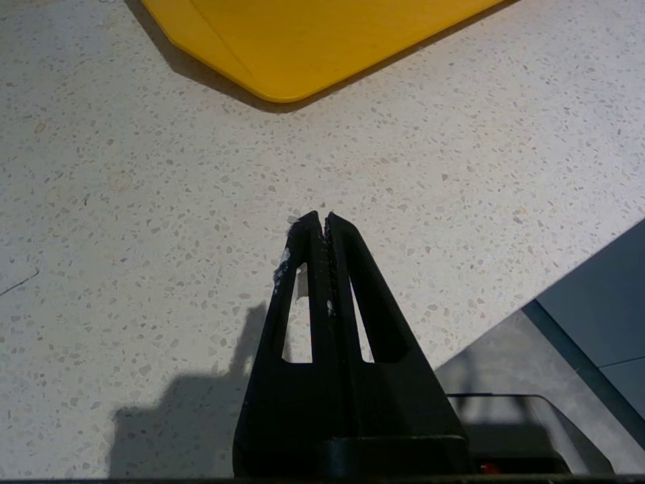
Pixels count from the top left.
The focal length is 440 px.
depth reading for the spot at (501,70): 30 centimetres
depth reading for the spot at (312,179): 25 centimetres
depth reading for the spot at (414,149): 27 centimetres
depth reading for the spot at (548,372): 109 centimetres
